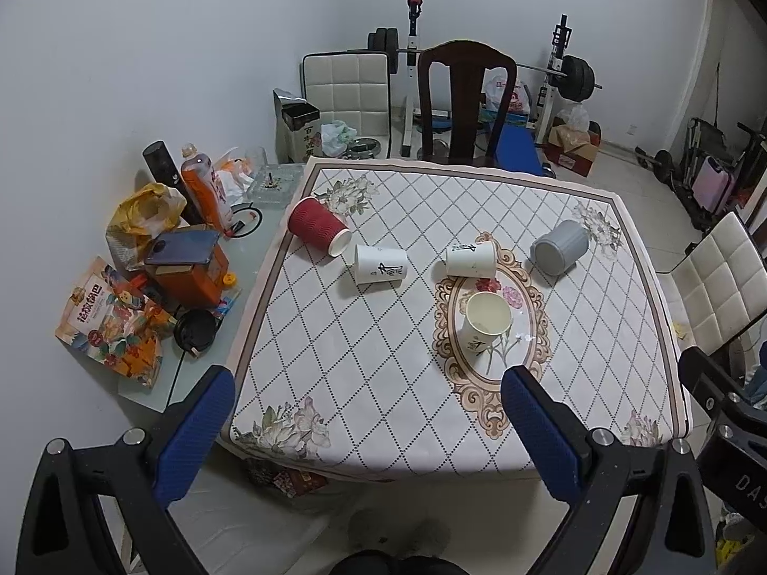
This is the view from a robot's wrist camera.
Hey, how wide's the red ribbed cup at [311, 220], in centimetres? 7.4
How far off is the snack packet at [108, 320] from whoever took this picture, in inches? 17.1
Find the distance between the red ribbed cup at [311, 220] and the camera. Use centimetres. 61.1
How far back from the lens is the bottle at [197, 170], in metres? 0.573
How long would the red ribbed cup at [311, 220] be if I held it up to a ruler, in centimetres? 12.8
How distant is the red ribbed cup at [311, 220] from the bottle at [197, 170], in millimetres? 262
